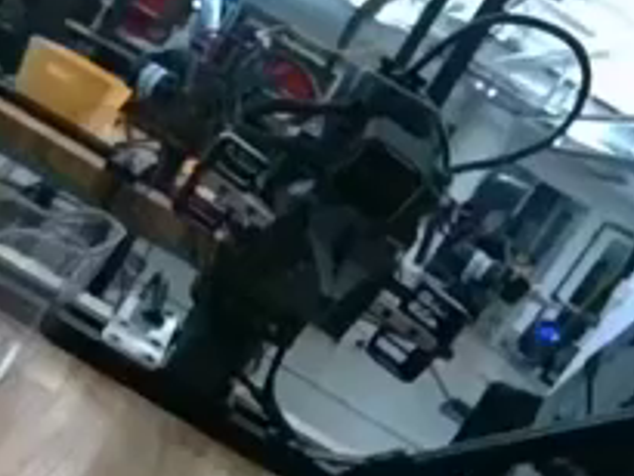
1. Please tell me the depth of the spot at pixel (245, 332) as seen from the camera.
approximately 758 mm
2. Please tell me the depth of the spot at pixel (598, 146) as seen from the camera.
approximately 4903 mm
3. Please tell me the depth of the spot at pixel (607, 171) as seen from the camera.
approximately 4905 mm
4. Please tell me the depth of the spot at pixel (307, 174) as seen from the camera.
approximately 647 mm
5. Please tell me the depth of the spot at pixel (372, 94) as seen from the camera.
approximately 653 mm
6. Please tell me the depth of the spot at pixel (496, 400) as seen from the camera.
approximately 3232 mm
